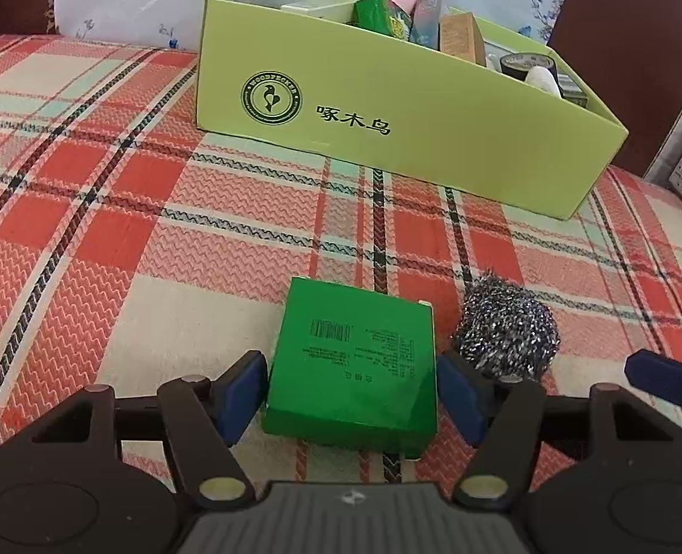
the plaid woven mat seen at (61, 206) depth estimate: 19.1cm.
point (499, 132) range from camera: 24.9cm.
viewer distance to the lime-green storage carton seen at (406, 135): 25.8cm.
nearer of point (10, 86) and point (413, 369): Point (413, 369).
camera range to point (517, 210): 29.5cm.
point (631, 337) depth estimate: 24.1cm.
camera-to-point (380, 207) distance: 25.2cm.
